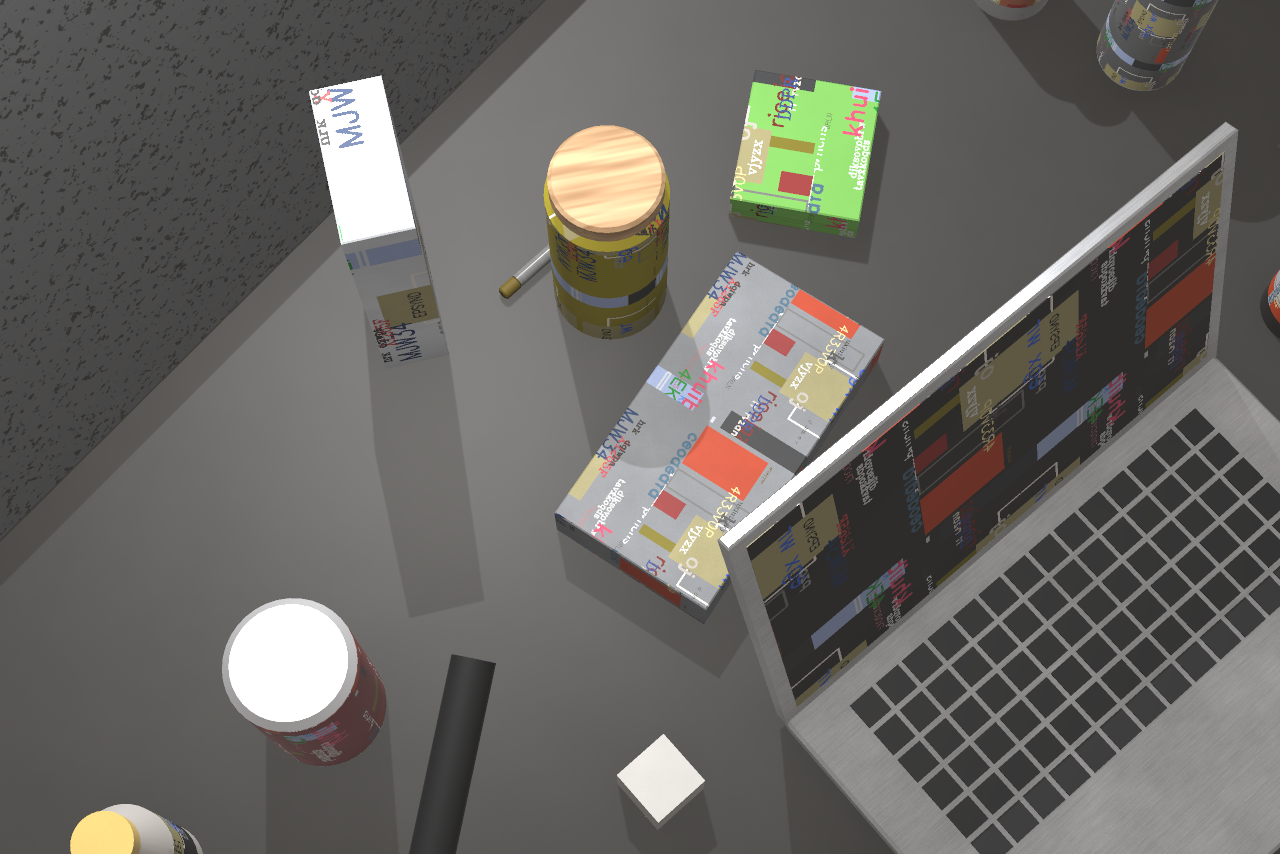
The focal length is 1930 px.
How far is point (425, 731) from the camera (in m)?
1.048
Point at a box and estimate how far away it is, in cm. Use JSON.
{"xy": [805, 153], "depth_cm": 112.9}
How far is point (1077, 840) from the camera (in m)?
1.018
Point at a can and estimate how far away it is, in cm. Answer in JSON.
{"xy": [304, 682], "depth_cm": 93.3}
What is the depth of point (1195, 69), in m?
1.175
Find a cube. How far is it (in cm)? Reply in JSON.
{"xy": [660, 781], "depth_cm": 100.7}
